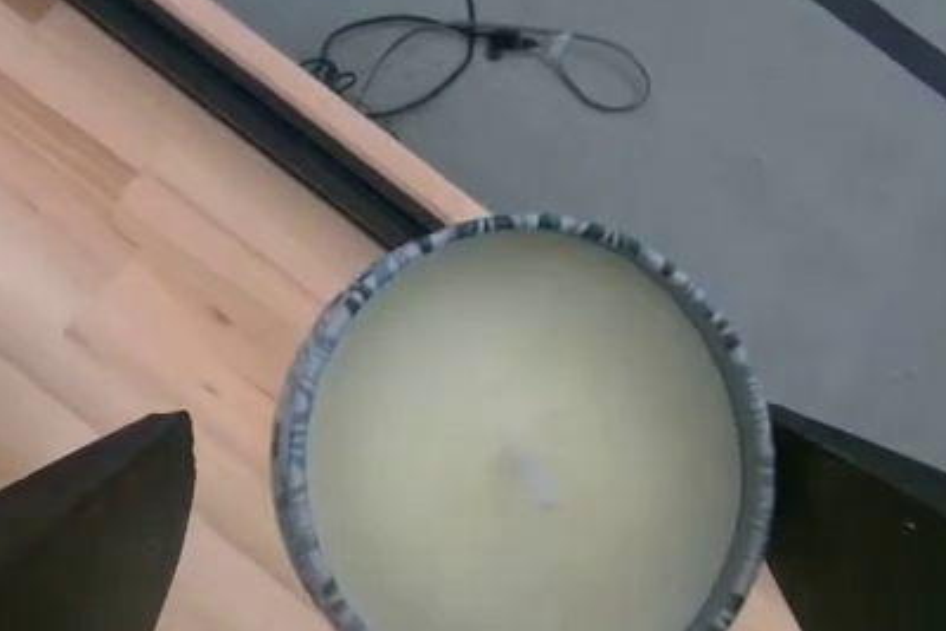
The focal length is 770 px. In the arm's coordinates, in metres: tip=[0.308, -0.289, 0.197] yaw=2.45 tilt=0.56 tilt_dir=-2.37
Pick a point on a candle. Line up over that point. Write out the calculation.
Candle: pixel (526, 438)
Where the gripper would land: (473, 435)
Gap right in the picture ≈ 0.004 m
Gap up in the picture ≈ 0.000 m
Picture right, in the arm's axes = (cos(yaw), sin(yaw)) = (cos(2.45), sin(2.45)) = (-0.770, 0.638)
Picture up, in the arm's axes = (-sin(yaw), cos(yaw)) = (-0.638, -0.770)
Move = gap right × picture right + gap up × picture up = 0.004 × (-0.770, 0.638) + 0.000 × (-0.638, -0.770) = (-0.003, 0.003) m
Goal = tip + move = (0.308, -0.289) + (-0.003, 0.003) = (0.305, -0.286) m
Length of the move = √((-0.003)² + 0.003²) = 0.004 m
Lined up before the move (within 0.02 m)? 0.004 < 0.02, so yes
